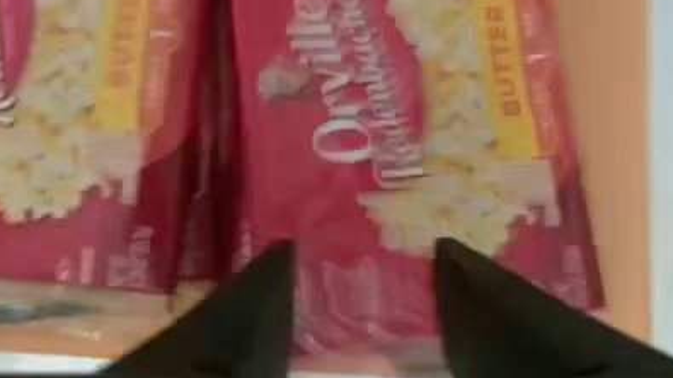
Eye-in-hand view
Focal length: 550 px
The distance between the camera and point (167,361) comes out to 6.1 cm.
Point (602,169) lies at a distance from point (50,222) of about 20.3 cm.
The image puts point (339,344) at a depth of 14.9 cm.
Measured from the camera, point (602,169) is 22.7 cm away.
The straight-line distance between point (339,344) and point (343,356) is 0.3 cm.
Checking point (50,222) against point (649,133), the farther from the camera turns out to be point (649,133).
